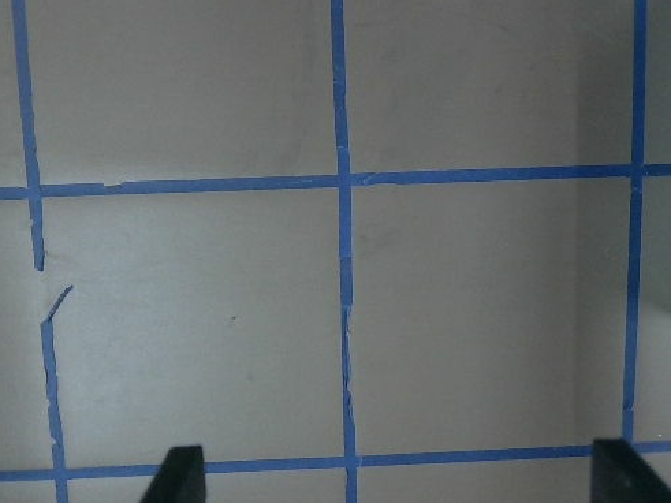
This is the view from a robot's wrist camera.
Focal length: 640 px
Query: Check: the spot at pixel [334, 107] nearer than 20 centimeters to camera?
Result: No
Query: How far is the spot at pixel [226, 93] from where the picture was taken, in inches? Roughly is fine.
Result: Approx. 20 inches
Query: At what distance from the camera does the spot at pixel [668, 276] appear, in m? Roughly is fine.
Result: Approx. 0.53 meters
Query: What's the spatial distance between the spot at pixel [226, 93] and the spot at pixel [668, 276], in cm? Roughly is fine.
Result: Approx. 39 centimeters
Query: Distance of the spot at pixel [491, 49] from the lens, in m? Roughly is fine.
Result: Approx. 0.49 meters
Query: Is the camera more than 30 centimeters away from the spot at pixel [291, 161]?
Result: Yes
